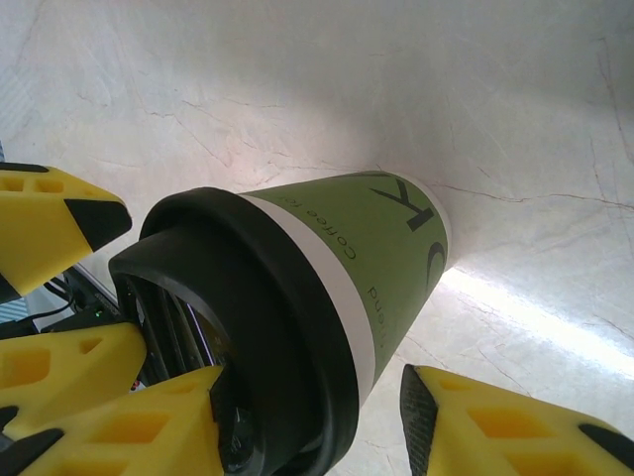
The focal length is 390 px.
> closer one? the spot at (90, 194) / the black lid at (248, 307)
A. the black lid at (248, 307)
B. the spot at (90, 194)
A
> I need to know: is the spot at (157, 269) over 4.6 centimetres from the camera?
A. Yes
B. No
A
